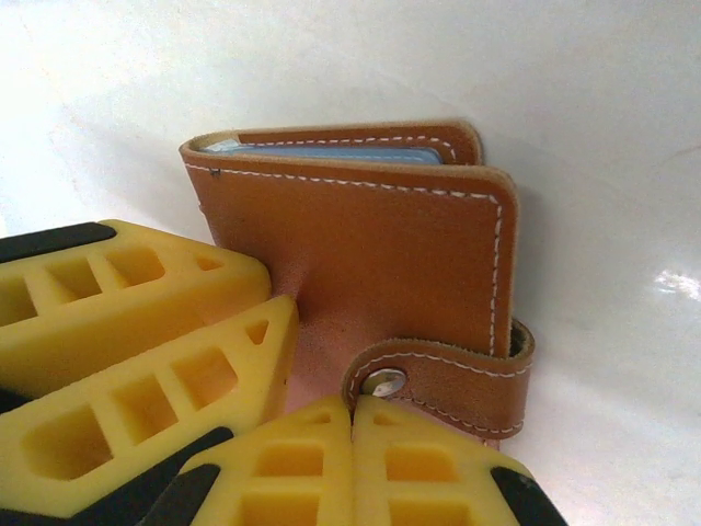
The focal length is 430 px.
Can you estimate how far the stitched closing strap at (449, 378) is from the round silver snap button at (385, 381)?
0.5 in
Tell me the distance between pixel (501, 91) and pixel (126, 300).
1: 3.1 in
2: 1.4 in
1
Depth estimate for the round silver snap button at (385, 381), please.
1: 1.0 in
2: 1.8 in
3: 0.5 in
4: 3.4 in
4
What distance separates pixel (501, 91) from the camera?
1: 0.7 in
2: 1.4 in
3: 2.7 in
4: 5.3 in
3
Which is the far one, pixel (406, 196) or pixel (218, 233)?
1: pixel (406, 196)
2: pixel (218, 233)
2
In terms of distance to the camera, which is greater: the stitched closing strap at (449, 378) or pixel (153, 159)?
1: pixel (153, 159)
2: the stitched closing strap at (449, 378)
1
